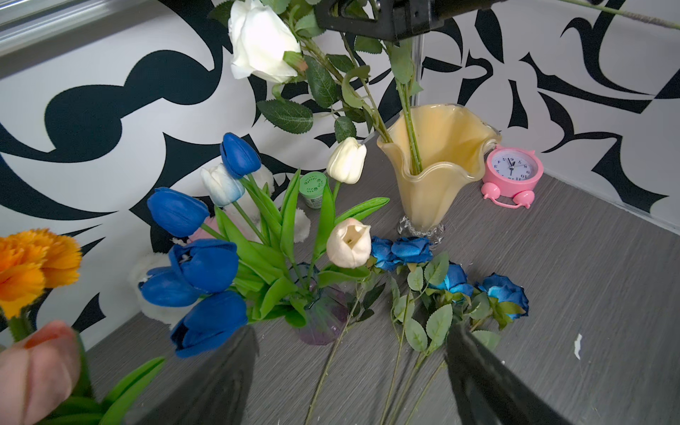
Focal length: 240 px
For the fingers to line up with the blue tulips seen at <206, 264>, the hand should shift 8.9 cm to the left.
